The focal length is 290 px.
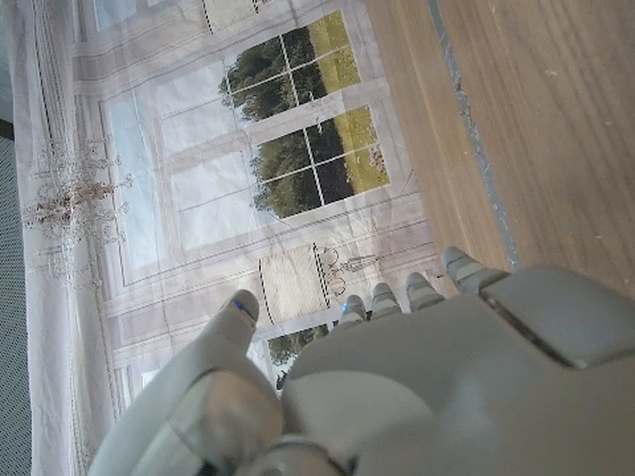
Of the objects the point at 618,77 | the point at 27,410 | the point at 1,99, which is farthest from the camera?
the point at 1,99

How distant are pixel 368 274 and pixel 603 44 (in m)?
0.412

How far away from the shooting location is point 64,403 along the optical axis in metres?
0.576

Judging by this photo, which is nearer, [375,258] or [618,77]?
[618,77]

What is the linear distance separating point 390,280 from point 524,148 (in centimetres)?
33.6

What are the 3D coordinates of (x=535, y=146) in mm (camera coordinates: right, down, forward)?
(134, -52, 182)

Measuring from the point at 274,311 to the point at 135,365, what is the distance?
0.294m

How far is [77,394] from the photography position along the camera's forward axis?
571mm

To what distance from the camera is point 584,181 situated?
15.0 cm

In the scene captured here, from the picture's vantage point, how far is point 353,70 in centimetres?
56.4

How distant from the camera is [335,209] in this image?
53.5cm

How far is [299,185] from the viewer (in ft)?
1.815

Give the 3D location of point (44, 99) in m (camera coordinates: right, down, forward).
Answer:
(-0.633, -0.294, 0.692)

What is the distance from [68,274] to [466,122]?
75.7 cm

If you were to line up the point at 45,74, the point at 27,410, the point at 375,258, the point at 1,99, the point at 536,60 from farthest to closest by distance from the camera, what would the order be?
the point at 1,99 → the point at 27,410 → the point at 45,74 → the point at 375,258 → the point at 536,60

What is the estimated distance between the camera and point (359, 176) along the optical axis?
0.535 metres

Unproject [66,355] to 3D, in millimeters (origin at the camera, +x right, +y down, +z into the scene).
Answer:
(-505, 217, 589)

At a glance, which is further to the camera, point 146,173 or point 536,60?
point 146,173

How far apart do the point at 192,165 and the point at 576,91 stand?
594 mm

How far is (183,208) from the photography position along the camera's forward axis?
0.587 meters

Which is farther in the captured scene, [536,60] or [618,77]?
[536,60]

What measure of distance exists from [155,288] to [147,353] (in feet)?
0.369

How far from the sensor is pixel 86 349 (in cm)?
57.9
